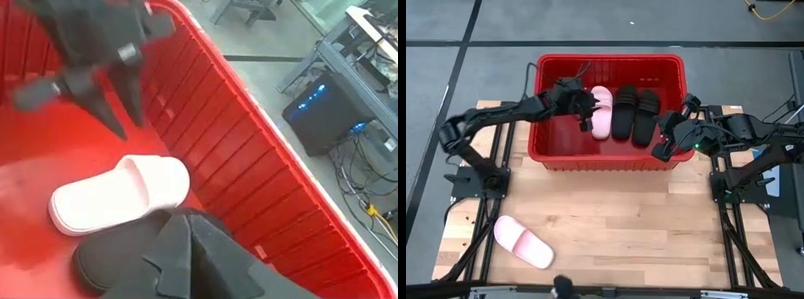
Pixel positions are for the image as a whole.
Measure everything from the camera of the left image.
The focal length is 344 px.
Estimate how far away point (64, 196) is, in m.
0.486
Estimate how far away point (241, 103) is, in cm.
50.9
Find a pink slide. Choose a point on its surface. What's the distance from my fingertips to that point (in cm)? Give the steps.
Where the fingertips would meet: at (188, 238), depth ≈ 10.9 cm
Pink slide: at (119, 192), depth ≈ 53.2 cm
Forward = object depth - fingertip depth = 53.2 - 10.9 = 42.3 cm
Right of the fingertips ≈ -6.5 cm
Down from the fingertips ≈ 0.0 cm
Straight-line distance = sqrt(forward^2 + right^2 + down^2) = sqrt(42.3^2 + (-6.5)^2 + 0.0^2) = 42.8 cm
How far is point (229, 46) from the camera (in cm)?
327.5
